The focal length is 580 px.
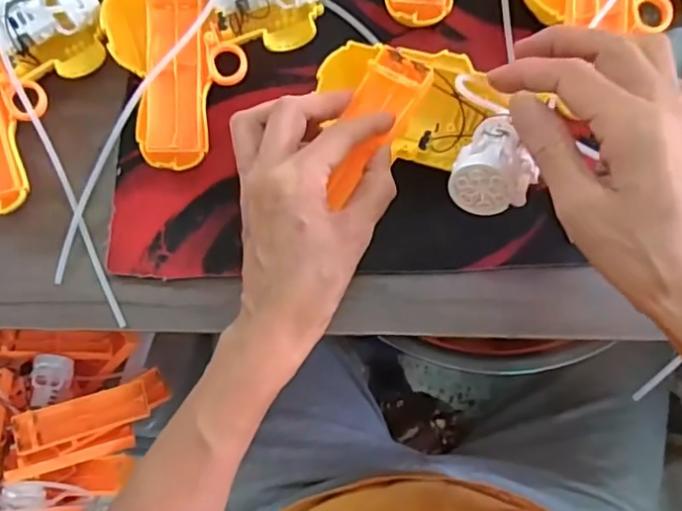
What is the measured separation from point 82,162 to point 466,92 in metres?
0.24

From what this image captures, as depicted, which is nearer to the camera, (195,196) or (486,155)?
(486,155)

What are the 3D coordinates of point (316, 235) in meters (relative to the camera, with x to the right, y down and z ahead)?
(-0.013, -0.009, 0.280)

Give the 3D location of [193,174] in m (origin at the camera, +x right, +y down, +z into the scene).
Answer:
(-0.092, -0.049, 0.358)

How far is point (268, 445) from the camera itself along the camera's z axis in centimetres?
46.0

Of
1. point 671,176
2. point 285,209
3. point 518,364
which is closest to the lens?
point 671,176

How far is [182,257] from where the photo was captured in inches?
13.90

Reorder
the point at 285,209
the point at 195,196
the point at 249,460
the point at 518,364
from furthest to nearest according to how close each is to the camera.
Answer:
the point at 518,364
the point at 249,460
the point at 195,196
the point at 285,209

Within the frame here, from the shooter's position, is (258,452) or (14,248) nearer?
(14,248)

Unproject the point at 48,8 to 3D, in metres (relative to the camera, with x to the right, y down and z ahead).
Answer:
(-0.179, -0.149, 0.352)

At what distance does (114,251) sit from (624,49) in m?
0.29

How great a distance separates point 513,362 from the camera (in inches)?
20.05

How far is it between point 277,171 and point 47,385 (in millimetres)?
376

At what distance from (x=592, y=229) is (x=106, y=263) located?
0.27 m

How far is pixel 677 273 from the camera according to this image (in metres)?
0.24

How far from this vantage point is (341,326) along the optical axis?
33.8 centimetres

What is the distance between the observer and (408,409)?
0.55 meters

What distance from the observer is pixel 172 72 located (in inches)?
13.83

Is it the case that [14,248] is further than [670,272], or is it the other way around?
[14,248]

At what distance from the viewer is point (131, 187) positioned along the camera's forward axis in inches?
14.19

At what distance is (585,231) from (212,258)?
0.21 metres

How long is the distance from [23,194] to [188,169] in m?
0.10

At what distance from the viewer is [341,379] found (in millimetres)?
520
